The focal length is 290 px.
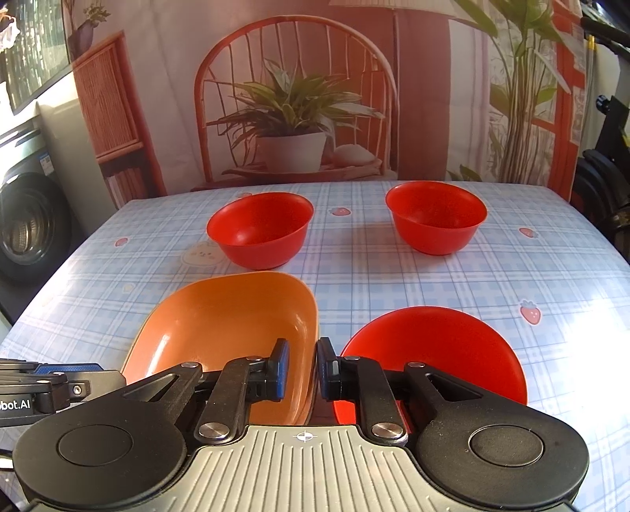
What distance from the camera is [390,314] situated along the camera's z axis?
0.614 feet

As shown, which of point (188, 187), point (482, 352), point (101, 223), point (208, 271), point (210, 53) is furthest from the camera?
point (101, 223)

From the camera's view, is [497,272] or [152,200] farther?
[152,200]

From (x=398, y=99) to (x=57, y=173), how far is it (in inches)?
58.20

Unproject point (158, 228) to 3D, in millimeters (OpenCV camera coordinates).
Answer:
(-234, -76, 440)

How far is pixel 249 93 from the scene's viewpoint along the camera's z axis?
0.494 meters

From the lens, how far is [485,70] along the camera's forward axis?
39.4 centimetres

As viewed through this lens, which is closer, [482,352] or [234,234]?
[482,352]

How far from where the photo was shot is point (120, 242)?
428mm

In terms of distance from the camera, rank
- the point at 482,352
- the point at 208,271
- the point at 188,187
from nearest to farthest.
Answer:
1. the point at 482,352
2. the point at 208,271
3. the point at 188,187

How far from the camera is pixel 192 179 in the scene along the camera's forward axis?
63.4 cm

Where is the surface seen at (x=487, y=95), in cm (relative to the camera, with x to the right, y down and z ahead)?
(37.5, -36.5, 42.9)

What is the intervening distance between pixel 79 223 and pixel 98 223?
0.478 ft

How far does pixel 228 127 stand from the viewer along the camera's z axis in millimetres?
546

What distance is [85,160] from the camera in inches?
38.39

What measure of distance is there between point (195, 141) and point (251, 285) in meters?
0.514

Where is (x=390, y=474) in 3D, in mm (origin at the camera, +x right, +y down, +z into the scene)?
(16, 36, 44)

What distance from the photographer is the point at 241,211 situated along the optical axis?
0.350m

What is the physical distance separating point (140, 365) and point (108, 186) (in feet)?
2.288

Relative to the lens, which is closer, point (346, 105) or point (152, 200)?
point (346, 105)

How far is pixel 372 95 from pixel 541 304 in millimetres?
462

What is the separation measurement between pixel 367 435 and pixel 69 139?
1492mm

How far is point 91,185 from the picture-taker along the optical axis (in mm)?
1060
